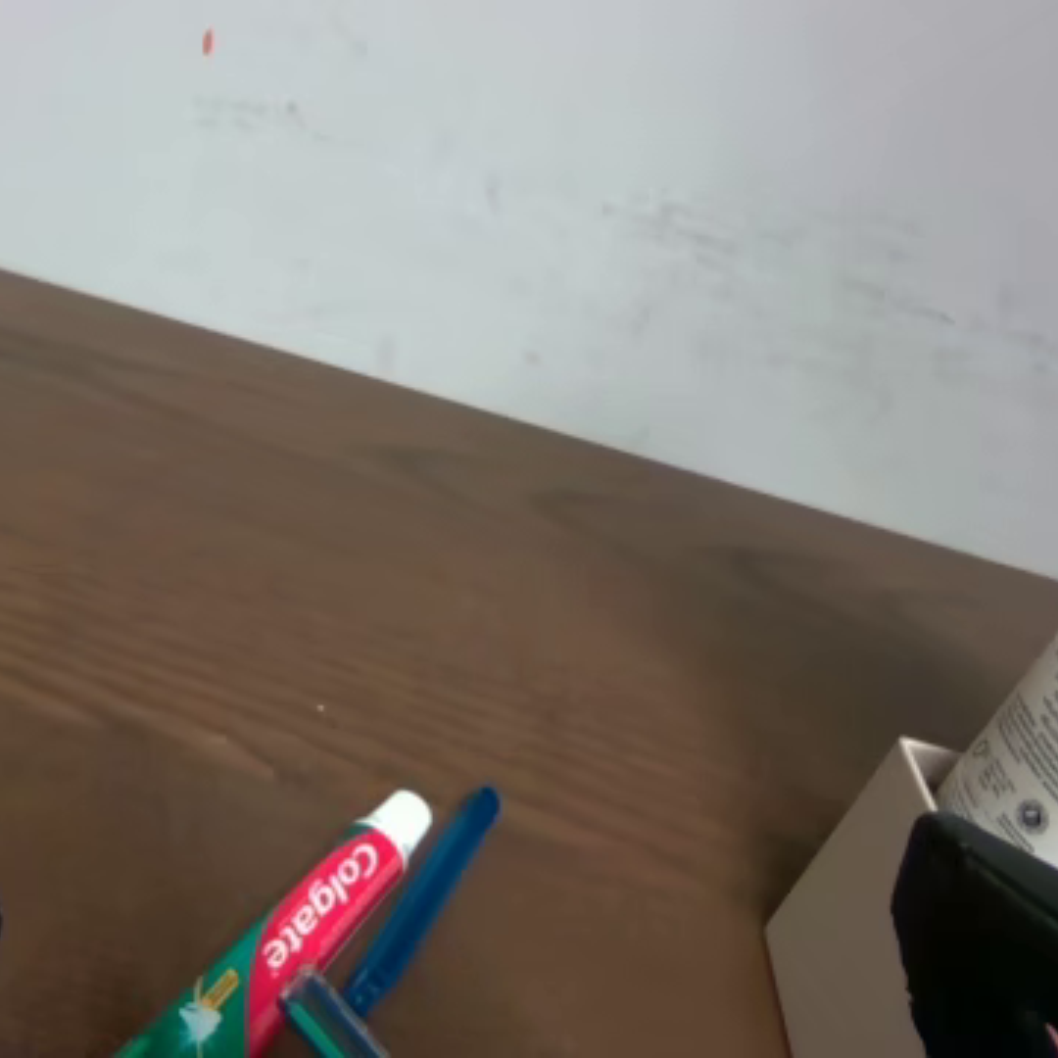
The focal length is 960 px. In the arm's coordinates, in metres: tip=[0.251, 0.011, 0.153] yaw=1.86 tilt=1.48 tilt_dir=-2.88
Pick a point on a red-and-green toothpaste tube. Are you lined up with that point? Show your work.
Red-and-green toothpaste tube: at (227, 1015)
Spot straight below the gripper: below the image
Offset right in the image ≈ -0.005 m
Offset up in the image ≈ 0.074 m
Image right, in the arm's axes = (cos(yaw), sin(yaw)) = (cos(1.86), sin(1.86)) = (-0.285, 0.958)
Image up, in the arm's axes = (-sin(yaw), cos(yaw)) = (-0.958, -0.285)
Move = offset right * image right + offset up * image up = -0.005 * (-0.285, 0.958) + 0.074 * (-0.958, -0.285) = (-0.069, -0.026) m
Goal = tip + move = (0.251, 0.011) + (-0.069, -0.026) = (0.182, -0.015) m
Distance to move = sqrt((-0.069)^2 + (-0.026)^2) = 0.074 m
Lined up (within 0.02 m)? 0.074 >= 0.02, so no
